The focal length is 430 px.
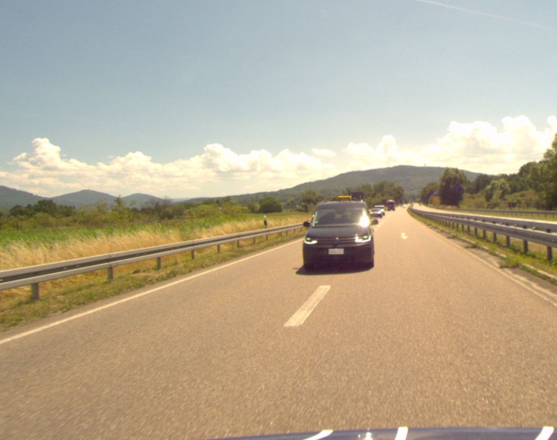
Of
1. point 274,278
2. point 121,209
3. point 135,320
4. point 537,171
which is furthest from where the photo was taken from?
point 121,209

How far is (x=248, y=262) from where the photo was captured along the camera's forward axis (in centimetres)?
1523

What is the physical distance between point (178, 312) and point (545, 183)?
58.9 m

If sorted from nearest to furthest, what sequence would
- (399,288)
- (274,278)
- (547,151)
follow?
(399,288) < (274,278) < (547,151)

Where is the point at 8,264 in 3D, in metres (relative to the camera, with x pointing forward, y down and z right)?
(12.09, 1.02, -5.83)

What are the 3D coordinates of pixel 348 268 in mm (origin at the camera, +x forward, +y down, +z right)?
(11868, 1340, 2023)

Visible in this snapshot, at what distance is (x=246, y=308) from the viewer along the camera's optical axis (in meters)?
7.93

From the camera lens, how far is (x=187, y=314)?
26.0 feet

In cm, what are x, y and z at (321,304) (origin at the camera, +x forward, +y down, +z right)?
(770, 149, 83)

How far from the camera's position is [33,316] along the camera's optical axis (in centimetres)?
840

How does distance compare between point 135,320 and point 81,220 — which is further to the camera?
point 81,220

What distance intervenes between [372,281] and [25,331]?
19.5 ft

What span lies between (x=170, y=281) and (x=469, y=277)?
7163mm

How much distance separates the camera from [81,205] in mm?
61542

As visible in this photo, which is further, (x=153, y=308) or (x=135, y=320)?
(x=153, y=308)

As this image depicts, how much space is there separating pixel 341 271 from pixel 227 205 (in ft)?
241

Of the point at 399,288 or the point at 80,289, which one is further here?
the point at 80,289

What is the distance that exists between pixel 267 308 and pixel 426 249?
9244mm

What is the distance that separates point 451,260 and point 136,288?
8.00 metres

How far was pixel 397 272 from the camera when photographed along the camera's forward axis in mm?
10273

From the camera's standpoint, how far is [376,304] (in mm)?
7208

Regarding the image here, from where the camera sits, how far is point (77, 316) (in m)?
8.63

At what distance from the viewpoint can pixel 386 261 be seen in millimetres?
12703
